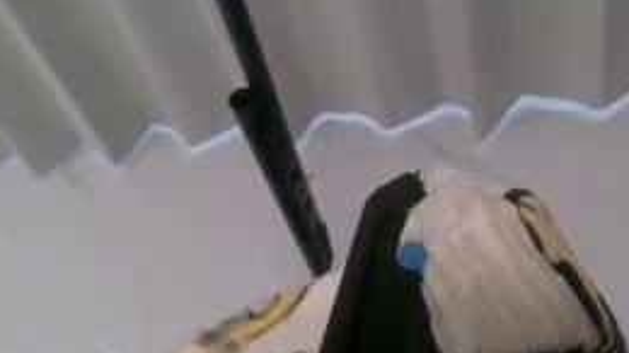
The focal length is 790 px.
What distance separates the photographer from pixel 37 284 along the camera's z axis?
155.9 centimetres

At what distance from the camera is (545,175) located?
1455mm

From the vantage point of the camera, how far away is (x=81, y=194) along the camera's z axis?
1682 millimetres

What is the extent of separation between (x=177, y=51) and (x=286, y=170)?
837 mm

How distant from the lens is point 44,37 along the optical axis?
1485 millimetres

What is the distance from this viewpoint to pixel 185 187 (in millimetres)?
1635

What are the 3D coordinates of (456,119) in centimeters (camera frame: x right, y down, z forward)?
(28.8, -11.1, 158.0)

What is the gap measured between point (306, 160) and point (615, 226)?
612 millimetres

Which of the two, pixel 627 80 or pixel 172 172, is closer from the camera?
pixel 627 80

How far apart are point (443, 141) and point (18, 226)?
2.932 ft

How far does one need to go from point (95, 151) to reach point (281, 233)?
50.1 cm

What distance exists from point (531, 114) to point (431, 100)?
0.651 ft

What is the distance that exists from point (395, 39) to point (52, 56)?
2.106 feet

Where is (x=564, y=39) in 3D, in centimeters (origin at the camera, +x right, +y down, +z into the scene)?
(45.5, -24.5, 141.5)

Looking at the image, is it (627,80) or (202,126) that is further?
(202,126)

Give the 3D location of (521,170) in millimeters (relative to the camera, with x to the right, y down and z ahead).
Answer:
(393, -9, 1470)

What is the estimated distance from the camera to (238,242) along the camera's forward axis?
1.518 metres

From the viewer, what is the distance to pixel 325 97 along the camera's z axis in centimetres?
162.1

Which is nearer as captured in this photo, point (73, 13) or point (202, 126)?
point (73, 13)

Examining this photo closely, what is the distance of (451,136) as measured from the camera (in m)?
1.561

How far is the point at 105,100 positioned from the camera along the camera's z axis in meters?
1.629
